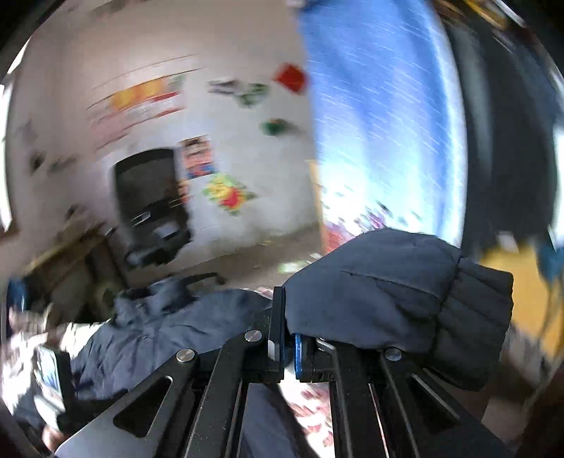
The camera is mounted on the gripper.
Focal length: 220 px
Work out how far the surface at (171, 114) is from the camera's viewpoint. approximately 149.0 cm
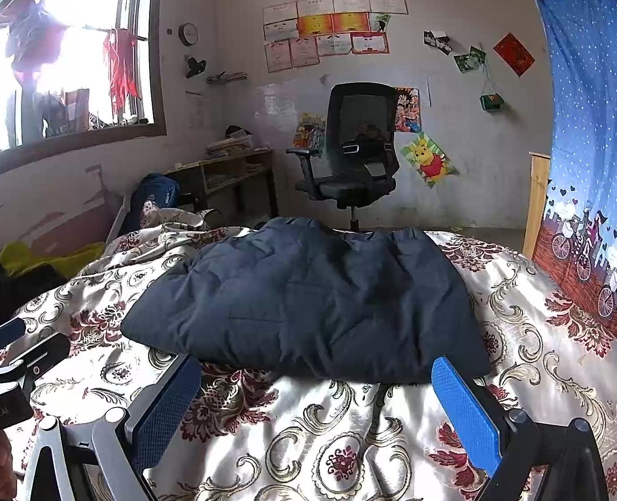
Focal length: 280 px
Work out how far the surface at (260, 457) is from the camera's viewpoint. approximately 23.2 cm
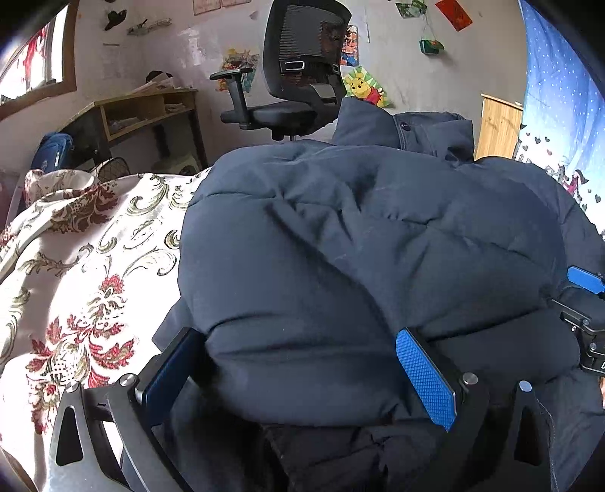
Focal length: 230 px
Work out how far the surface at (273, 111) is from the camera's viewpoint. approximately 74.0 cm
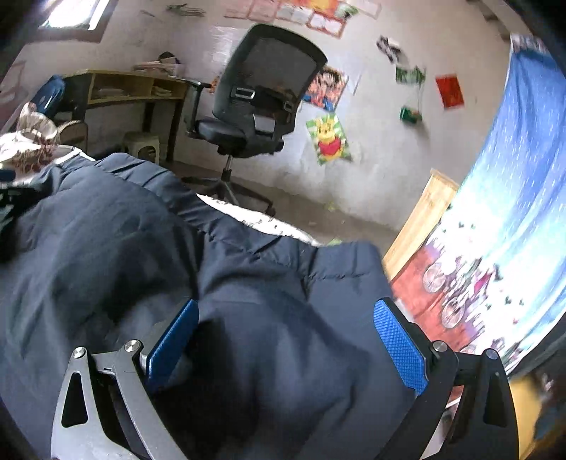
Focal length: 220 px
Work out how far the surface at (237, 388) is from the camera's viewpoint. approximately 10.5 cm
